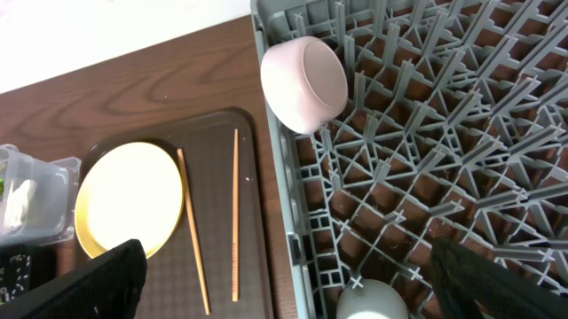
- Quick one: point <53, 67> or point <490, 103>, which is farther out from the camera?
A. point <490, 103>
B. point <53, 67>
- B.
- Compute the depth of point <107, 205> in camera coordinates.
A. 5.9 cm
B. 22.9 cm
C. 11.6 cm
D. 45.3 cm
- D.
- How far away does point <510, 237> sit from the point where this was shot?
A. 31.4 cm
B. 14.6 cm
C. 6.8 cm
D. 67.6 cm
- A.
